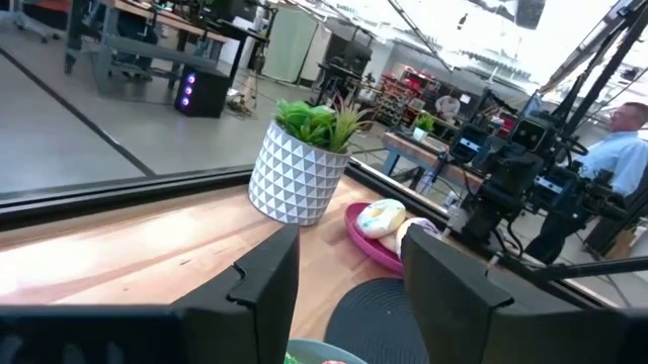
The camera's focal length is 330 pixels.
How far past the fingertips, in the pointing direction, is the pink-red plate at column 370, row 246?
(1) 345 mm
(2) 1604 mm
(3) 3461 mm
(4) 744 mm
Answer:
1
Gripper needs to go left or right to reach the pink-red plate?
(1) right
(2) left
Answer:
1
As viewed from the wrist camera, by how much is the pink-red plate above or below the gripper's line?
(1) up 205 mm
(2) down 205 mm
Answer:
2
